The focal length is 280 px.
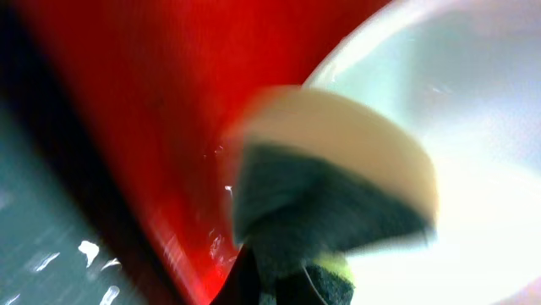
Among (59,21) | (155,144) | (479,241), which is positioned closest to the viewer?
(59,21)

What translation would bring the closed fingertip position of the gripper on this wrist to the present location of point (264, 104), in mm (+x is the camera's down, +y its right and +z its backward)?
(-51, -2, -4)

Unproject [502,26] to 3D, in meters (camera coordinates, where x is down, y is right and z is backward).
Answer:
(-0.044, 0.080, -0.094)

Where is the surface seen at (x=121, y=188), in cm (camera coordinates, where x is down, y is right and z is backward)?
(1.3, -5.5, -9.9)

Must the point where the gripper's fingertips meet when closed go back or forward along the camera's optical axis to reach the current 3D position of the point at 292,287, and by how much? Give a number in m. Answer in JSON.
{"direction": "back", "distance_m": 0.034}

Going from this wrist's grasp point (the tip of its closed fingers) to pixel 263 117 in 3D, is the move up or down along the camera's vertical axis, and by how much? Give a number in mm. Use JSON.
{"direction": "up", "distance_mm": 47}

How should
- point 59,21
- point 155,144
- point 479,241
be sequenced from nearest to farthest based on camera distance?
point 59,21 < point 155,144 < point 479,241

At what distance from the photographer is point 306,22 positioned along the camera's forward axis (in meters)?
0.09

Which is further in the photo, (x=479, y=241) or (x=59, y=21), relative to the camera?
(x=479, y=241)

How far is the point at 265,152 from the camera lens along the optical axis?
10.1 cm

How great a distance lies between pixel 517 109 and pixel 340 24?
77mm

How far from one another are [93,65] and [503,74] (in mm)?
142

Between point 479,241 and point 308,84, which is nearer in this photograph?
point 308,84

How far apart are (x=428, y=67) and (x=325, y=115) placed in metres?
0.04

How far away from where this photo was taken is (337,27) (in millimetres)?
95

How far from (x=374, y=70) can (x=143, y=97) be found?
83 mm

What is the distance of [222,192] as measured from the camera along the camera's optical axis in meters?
0.11

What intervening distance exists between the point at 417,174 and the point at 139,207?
11.2 cm

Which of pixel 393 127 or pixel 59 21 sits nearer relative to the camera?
pixel 59 21

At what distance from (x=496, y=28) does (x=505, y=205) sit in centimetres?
7.7

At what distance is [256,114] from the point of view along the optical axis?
99mm

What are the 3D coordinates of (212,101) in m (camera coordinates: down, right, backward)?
(-0.019, -0.022, -0.100)

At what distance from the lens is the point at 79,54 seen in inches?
3.29

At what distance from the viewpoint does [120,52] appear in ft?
0.29

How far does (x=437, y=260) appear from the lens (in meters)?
0.13

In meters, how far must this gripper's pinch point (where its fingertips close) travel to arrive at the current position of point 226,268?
0.04

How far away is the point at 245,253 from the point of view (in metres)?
0.08
